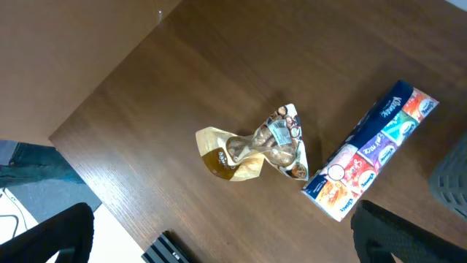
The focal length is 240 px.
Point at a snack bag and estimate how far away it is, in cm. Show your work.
Location: (234, 153)
Edge pixels: (206, 165), (302, 141)
Size in pixels = √((302 - 206)² + (165 - 141)²) = 99 px
Actual size ≈ 18.3 cm
Distance = focal length · actual size / size in pixels = 240 · 18.3 / 99 = 44.4 cm
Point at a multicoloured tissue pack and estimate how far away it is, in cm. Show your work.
Location: (334, 188)
Edge pixels: (319, 207), (417, 89)
Size in pixels = √((417 - 319)² + (207 - 89)²) = 153 px
Actual size ≈ 26.7 cm
Distance = focal length · actual size / size in pixels = 240 · 26.7 / 153 = 41.9 cm
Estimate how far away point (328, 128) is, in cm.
47.6
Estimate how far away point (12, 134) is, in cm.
48.4
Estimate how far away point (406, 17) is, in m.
0.504
